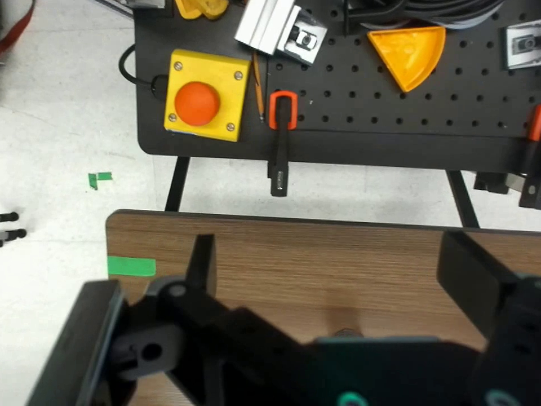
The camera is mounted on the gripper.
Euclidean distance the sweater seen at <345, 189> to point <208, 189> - Sweater not found.
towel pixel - Not in frame.
